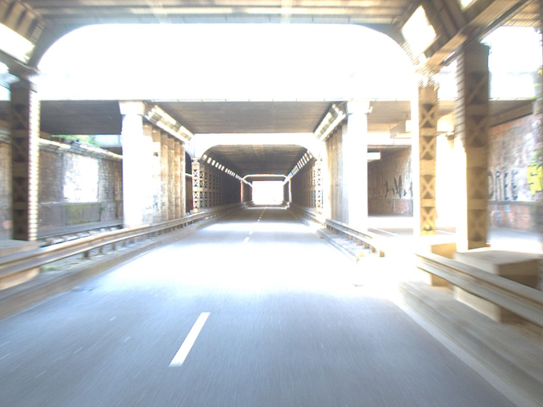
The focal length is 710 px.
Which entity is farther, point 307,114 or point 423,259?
point 307,114

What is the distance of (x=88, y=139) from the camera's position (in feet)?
140

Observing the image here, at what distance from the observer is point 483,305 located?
848 centimetres

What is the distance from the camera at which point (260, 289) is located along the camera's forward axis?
12461mm

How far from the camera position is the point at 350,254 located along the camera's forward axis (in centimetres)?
1878

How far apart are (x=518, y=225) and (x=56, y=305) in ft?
62.5

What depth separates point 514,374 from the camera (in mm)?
6059

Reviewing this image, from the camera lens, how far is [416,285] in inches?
443

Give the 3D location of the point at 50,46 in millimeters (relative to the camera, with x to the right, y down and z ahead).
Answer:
(-4244, -2882, 13634)

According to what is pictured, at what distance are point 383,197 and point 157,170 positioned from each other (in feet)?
107

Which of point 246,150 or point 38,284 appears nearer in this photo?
point 38,284

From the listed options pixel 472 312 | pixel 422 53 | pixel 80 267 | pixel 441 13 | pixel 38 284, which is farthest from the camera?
pixel 80 267

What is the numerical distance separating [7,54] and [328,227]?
2143 centimetres

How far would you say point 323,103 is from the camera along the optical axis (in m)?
24.9

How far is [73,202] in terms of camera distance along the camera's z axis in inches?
1519

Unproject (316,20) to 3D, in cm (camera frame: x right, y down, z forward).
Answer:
(84, -324, 1305)

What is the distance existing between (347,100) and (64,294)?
14.1m

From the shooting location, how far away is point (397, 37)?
13.7 meters

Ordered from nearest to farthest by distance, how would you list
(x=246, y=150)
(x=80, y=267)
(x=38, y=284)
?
(x=38, y=284)
(x=80, y=267)
(x=246, y=150)

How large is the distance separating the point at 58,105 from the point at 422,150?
15997mm

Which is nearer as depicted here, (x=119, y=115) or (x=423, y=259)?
(x=423, y=259)

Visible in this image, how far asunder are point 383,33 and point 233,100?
10.8m

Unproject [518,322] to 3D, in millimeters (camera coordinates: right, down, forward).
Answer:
(2729, 1258, 7739)
